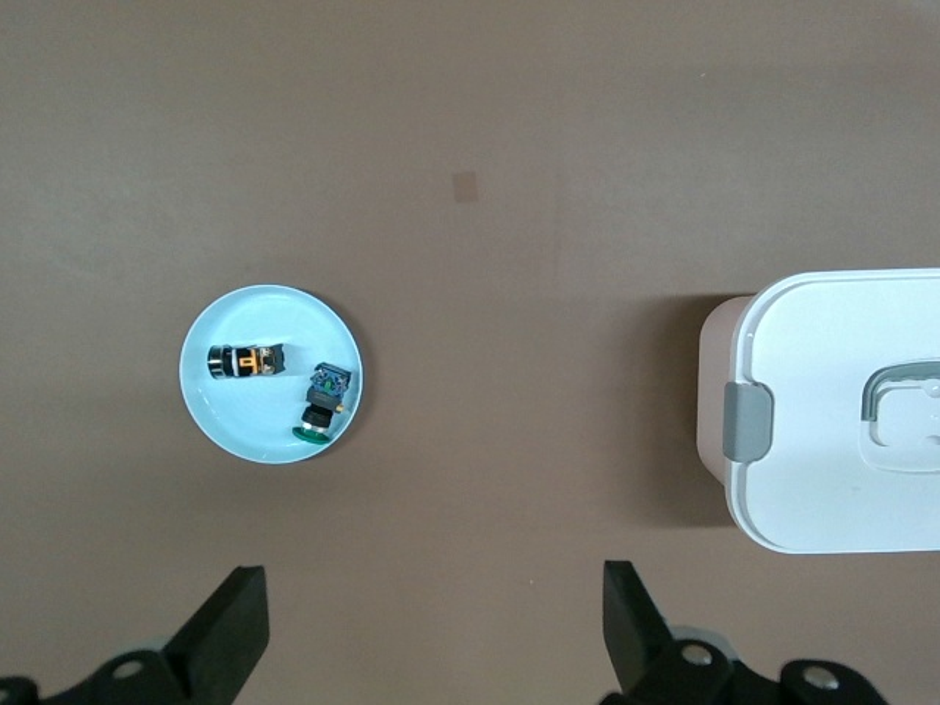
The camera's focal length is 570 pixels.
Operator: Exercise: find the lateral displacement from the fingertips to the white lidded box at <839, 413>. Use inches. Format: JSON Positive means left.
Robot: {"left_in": -11.8}
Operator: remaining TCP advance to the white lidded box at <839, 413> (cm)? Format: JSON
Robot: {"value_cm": 28.6}
